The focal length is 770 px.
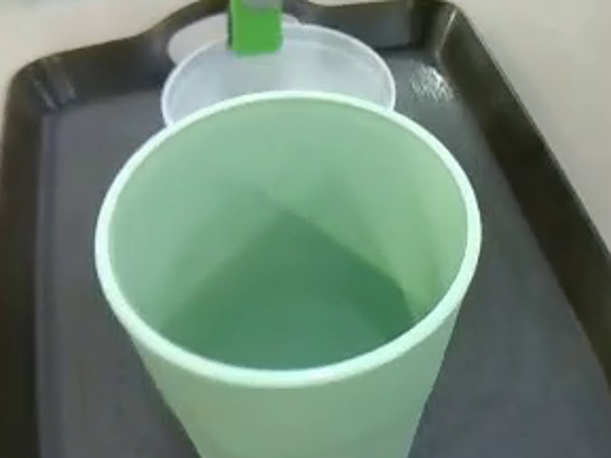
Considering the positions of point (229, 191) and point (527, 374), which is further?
point (527, 374)

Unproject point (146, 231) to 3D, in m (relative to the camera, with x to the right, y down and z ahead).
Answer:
(-0.042, 0.000, 0.199)

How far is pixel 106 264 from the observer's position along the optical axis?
16.9cm

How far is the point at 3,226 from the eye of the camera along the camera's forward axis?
0.366 meters

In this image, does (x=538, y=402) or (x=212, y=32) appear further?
(x=212, y=32)

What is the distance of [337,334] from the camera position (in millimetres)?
268

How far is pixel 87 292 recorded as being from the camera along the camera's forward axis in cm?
36.4

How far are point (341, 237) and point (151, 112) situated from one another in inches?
9.82

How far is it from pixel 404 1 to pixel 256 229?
0.299 metres

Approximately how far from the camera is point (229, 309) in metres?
0.252

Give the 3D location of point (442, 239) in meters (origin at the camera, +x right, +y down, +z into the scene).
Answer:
(0.035, 0.002, 0.193)

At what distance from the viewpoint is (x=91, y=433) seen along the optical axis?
12.38 inches

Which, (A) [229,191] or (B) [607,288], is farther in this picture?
(B) [607,288]

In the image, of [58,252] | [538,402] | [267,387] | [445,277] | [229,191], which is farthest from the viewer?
[58,252]

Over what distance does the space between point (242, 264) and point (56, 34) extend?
0.353m

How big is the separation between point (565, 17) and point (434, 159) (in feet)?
1.277

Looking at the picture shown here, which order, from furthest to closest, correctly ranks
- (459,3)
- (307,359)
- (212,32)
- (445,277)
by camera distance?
(459,3) > (212,32) > (307,359) > (445,277)

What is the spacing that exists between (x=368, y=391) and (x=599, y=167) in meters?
0.310

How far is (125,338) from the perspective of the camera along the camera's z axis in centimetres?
34.6

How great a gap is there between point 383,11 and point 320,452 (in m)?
0.365

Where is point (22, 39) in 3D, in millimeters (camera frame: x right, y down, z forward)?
(-204, -138, 518)

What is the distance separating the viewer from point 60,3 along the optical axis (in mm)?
546

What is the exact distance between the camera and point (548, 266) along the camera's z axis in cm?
36.5
